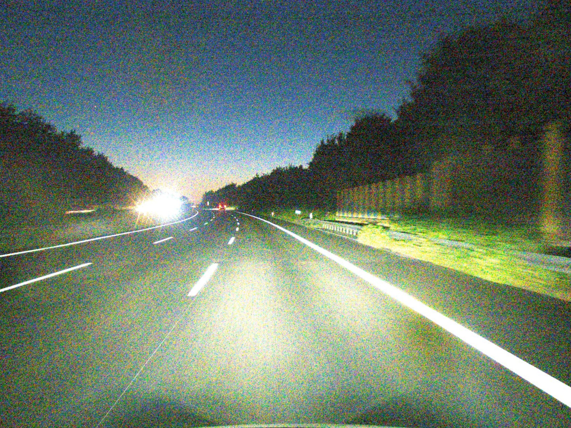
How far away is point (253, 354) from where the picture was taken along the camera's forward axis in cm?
630

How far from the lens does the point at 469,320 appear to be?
8141 millimetres

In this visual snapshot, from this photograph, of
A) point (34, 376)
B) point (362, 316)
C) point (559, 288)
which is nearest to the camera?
point (34, 376)

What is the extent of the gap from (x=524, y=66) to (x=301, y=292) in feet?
38.9

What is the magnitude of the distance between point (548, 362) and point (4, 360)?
567 centimetres

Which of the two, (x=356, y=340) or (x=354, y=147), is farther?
(x=354, y=147)

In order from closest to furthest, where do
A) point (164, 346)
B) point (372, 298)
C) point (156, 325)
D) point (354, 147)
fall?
point (164, 346), point (156, 325), point (372, 298), point (354, 147)

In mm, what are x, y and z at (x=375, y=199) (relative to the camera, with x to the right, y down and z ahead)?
(5770, -859, 37002)

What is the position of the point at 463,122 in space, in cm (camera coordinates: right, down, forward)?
(806, -394, 2620)

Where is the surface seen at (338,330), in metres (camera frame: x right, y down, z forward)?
(0.70, 1.46, 7.59)

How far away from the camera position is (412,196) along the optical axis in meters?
28.7

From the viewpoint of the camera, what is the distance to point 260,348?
648 cm

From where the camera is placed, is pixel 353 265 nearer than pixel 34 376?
No

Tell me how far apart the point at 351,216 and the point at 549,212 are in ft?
99.1

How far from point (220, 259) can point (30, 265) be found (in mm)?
5692

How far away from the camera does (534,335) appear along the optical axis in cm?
744

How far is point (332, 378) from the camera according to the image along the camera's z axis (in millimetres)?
5440

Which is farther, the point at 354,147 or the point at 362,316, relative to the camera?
the point at 354,147

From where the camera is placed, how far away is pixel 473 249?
1622 centimetres

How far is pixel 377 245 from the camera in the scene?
25723 mm

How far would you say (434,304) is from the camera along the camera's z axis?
976 centimetres

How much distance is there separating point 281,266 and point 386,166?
35.8m

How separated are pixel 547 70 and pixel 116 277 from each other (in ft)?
47.0
